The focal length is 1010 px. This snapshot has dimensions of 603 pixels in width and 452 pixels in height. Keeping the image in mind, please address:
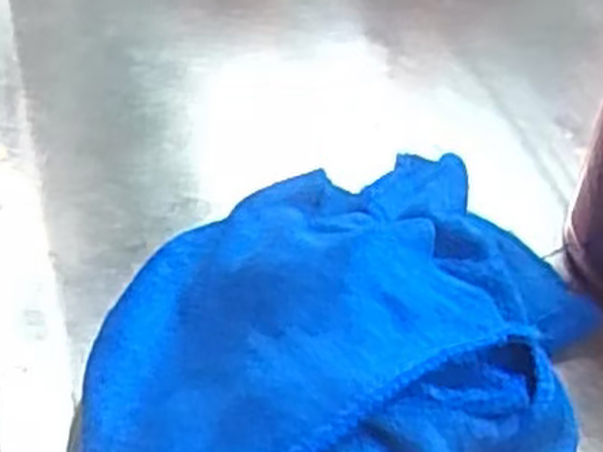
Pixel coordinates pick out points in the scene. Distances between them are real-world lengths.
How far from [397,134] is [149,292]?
0.137 m

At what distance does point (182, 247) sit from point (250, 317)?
0.151ft

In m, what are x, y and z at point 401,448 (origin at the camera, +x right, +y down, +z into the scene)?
(0.025, 0.056, 0.255)

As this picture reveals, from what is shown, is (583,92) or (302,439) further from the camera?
(583,92)

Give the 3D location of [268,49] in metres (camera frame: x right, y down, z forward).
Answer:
(-0.014, -0.076, 0.436)

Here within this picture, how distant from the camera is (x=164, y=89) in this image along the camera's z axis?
40.3cm

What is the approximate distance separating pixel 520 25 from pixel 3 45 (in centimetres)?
22.0

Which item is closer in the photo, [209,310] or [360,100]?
[209,310]

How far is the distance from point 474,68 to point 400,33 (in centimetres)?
3.8

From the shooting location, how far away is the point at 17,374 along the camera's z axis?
0.998 feet

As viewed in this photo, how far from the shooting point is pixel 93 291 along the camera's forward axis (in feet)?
1.091

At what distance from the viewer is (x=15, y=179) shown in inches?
14.29

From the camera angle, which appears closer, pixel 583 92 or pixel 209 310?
pixel 209 310

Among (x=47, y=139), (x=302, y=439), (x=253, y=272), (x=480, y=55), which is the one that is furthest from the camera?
(x=480, y=55)

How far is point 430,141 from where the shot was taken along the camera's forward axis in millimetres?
391

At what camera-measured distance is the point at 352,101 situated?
16.02 inches

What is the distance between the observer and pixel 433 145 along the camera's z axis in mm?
389

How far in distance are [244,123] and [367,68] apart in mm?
65

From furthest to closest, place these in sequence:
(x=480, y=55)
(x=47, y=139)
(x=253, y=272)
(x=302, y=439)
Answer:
(x=480, y=55) > (x=47, y=139) > (x=253, y=272) > (x=302, y=439)

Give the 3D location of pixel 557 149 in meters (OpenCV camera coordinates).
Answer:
(0.099, -0.030, 0.397)

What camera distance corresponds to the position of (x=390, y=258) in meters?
0.291

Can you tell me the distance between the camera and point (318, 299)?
0.919 feet
